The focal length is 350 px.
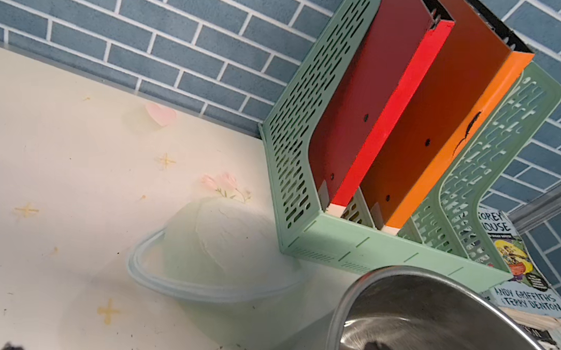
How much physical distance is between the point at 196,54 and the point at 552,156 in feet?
2.35

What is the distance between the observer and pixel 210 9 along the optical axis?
49.3 centimetres

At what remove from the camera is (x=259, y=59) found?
1.853 feet

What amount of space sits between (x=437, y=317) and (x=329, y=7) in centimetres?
38.8

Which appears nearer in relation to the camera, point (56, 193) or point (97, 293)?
point (97, 293)

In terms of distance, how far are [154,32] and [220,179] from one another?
0.24 meters

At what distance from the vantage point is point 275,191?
0.55 m

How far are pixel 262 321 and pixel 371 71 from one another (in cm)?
29.1

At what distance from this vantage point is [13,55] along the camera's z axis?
0.42 meters

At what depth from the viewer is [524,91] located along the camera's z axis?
0.65 meters

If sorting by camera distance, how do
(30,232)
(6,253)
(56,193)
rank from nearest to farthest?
(6,253), (30,232), (56,193)

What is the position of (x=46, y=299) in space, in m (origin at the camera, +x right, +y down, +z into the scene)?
(-0.220, 0.112, 0.292)

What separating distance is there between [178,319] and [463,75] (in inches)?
14.59

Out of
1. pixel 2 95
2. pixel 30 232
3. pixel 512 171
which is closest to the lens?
pixel 30 232

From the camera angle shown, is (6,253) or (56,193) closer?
(6,253)

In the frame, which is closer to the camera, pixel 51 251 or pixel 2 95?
pixel 51 251

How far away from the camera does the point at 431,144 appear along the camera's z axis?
430 millimetres

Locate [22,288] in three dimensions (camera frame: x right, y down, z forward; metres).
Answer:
(-0.240, 0.102, 0.283)

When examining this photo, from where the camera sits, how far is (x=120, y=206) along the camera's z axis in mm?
391

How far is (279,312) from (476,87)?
0.982ft

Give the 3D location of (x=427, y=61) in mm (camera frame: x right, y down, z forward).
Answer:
(123, -95, 344)

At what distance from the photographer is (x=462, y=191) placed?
68.0 cm

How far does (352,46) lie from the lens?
0.47 meters
